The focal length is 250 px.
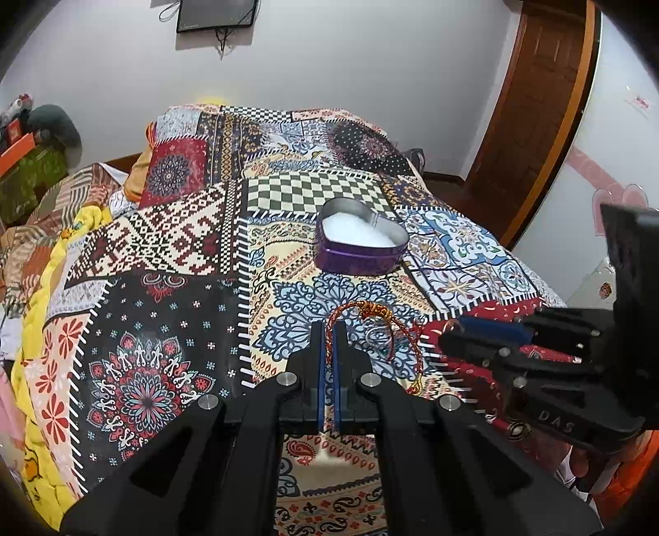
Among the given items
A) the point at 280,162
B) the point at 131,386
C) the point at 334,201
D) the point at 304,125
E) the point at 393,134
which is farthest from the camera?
the point at 393,134

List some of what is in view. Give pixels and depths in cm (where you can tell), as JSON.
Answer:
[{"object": "red-gold thread bracelet", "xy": [373, 313]}, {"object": "bedspread", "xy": [165, 289], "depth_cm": 18.7}]

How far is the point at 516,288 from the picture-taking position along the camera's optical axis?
0.277 metres

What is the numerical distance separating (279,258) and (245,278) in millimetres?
38

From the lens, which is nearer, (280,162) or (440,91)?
(280,162)

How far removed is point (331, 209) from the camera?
0.281 metres

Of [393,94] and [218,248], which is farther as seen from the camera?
[393,94]

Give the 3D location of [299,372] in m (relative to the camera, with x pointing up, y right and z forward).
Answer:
(-0.038, -0.011, 0.085)

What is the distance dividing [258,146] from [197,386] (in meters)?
0.552

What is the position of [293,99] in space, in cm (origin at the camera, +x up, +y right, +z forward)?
(96.3, -21.7, 123.1)

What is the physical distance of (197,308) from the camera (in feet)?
0.615

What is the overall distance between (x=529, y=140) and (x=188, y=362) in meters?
2.164

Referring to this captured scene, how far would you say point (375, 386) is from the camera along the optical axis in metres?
0.075

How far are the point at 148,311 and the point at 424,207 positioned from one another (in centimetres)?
40.2

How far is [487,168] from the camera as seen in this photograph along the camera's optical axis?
1725mm

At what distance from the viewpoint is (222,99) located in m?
1.084

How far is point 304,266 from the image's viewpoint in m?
0.237

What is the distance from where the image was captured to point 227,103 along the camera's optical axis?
43.88 inches
